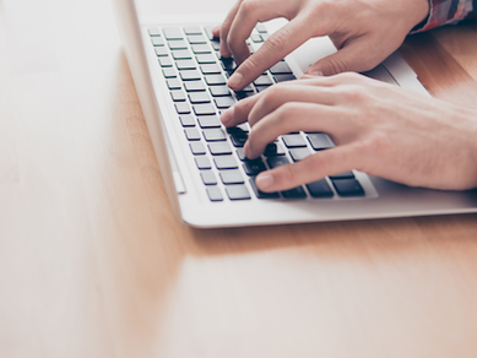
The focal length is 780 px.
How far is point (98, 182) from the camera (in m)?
0.67
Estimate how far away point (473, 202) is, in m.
0.66
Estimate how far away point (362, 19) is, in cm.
82.2
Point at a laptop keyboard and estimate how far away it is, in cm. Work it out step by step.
Pixel: (223, 142)
Opposite edges: (150, 30), (304, 196)
Size in the image = √((304 − 150)² + (196 − 30)²) = 226 px
Physical size ≈ 21.0 cm
Distance = focal length × physical size / size in the image = 780 × 21.0 / 226 = 72.5 cm
